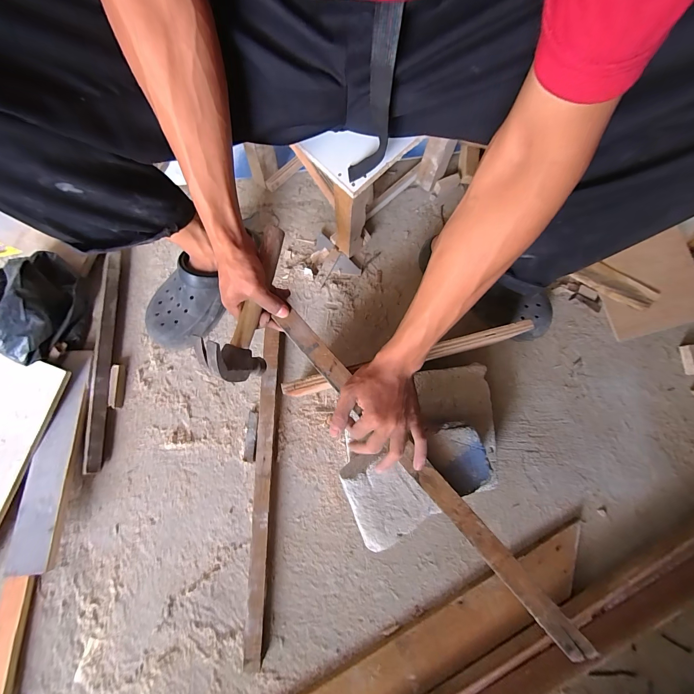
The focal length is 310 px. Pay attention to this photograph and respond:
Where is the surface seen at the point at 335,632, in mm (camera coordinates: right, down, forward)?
(-19, 471, 515)

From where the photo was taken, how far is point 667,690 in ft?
1.604

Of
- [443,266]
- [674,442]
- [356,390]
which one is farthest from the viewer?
[674,442]

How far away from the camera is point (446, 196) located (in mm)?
680

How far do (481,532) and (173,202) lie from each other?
0.596 meters

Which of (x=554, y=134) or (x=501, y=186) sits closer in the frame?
(x=554, y=134)

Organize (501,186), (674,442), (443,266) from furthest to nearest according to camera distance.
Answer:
1. (674,442)
2. (443,266)
3. (501,186)

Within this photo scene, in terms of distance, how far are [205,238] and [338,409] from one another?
0.346 m

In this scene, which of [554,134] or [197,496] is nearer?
[554,134]

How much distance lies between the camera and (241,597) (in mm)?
522

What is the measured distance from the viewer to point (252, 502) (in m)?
0.554

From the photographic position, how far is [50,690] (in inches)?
19.29

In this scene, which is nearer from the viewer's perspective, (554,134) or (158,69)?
(554,134)

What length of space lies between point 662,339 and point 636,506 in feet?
1.074

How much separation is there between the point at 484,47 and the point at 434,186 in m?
0.406

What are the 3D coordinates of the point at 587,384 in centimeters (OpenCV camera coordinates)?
(46.2, 7.3, 59.9)

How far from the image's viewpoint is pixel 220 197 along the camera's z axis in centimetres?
35.1

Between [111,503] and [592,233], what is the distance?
81.9cm

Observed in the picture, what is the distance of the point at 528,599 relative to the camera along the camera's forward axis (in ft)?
1.270

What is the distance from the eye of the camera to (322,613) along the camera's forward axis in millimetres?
520

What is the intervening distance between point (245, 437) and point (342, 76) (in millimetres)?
541

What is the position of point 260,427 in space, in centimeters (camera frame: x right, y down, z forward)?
(-15.6, 14.3, 55.9)

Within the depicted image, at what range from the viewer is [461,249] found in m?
0.289
